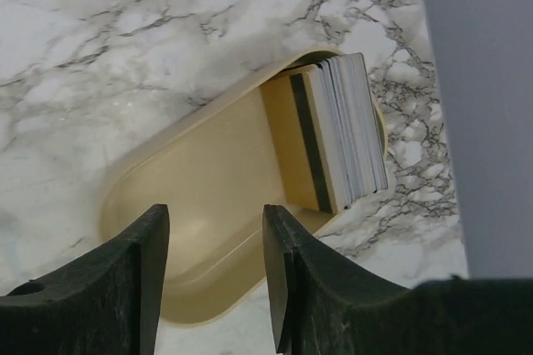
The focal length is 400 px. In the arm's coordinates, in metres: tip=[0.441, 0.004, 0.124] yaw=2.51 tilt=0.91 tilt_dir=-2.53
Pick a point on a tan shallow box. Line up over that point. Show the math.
Tan shallow box: pixel (210, 178)
Going straight down, the gripper lands at: (158, 188)
Gap right in the image: about 0.034 m
Gap up in the image: about 0.005 m
Image right, in the arm's axes = (cos(yaw), sin(yaw)) = (cos(2.51), sin(2.51)) = (-0.807, 0.590)
Image up, in the arm's axes = (-sin(yaw), cos(yaw)) = (-0.590, -0.807)
Move = gap right * image right + gap up * image up = 0.034 * (-0.807, 0.590) + 0.005 * (-0.590, -0.807) = (-0.030, 0.016) m
Target = tip + move = (0.441, 0.004) + (-0.030, 0.016) = (0.411, 0.020) m
Length of the move = sqrt((-0.030)^2 + 0.016^2) = 0.034 m
Lined up before the move (within 0.02 m)? 0.034 >= 0.02, so no
